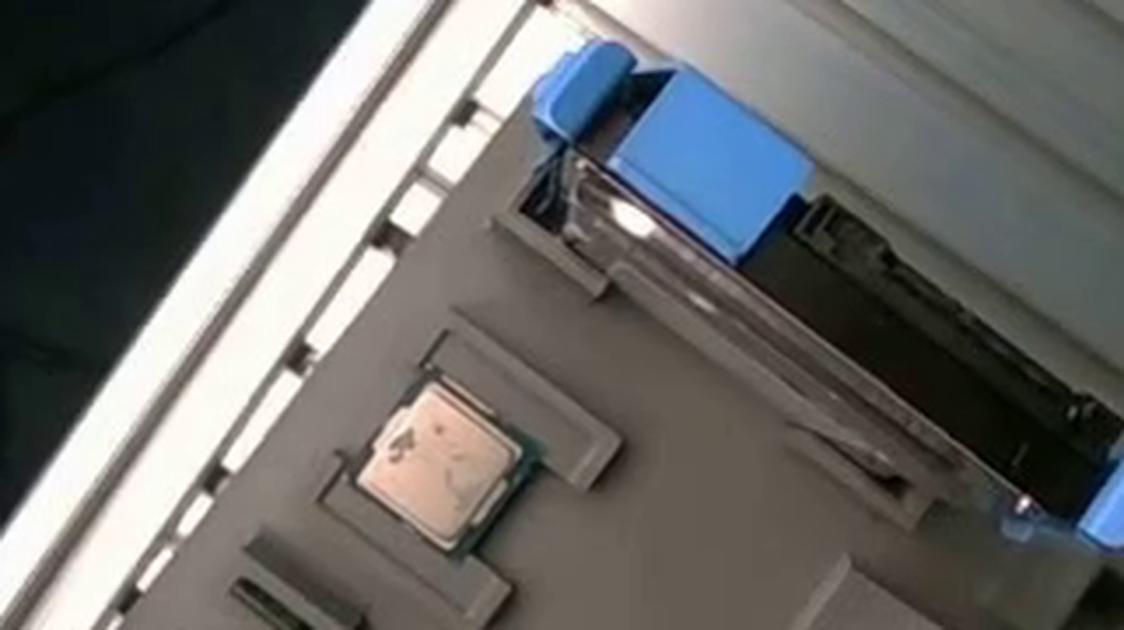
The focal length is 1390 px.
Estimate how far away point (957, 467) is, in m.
0.228
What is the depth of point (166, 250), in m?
1.167
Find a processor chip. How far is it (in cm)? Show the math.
Position in the image: (439, 463)
Opposite edges: (386, 422), (497, 508)
Apparent span = √((497 − 386)² + (508 − 422)²) = 140 px
True span ≈ 3.5 cm
Distance from the camera = focal length × true span / apparent span = 1390 × 3.5 / 140 = 34.8 cm
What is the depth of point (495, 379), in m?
0.357
